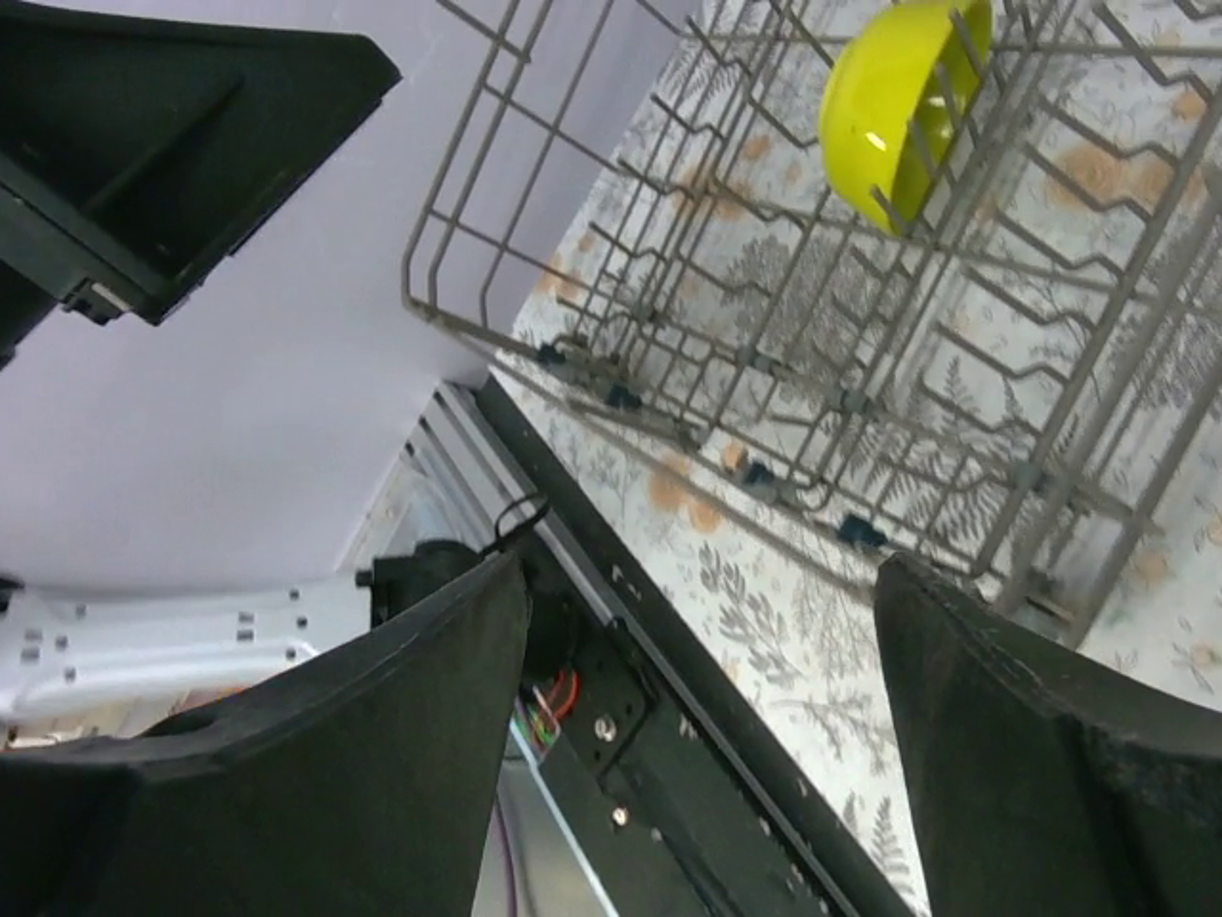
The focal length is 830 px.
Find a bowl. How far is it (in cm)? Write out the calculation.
Pixel: (898, 86)
Endpoints: (833, 69), (959, 127)
Size in the image = sqrt((959 - 833)^2 + (127 - 69)^2) = 139 px
Actual size: about 6.4 cm
Depth = focal length * actual size / size in the image = 830 * 6.4 / 139 = 38.2 cm
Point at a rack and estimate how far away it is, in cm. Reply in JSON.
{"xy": [1032, 459], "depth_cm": 39.4}
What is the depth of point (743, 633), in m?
0.492
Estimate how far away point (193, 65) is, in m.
0.188
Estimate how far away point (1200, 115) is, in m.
0.385
